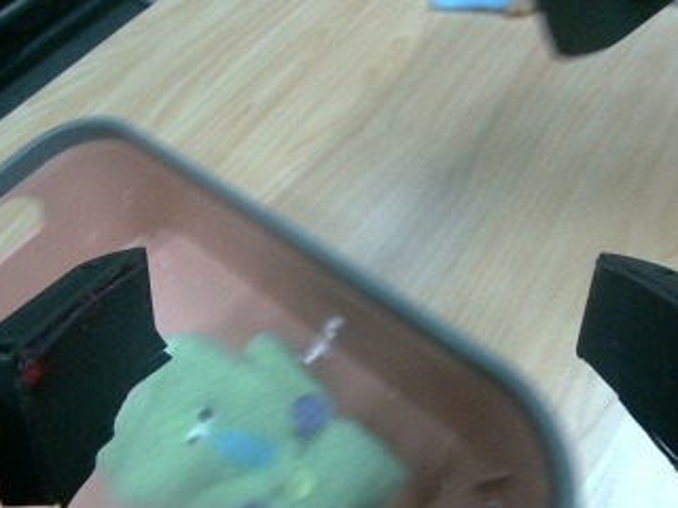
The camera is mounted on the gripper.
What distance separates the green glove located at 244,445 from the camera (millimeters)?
184 mm.
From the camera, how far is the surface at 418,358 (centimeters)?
16.9 cm.
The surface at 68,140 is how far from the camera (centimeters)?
22.6 cm.
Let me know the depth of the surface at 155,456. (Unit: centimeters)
19.1 cm.
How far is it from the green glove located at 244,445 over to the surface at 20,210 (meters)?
0.165 m.
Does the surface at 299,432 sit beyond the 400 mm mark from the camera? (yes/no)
No.
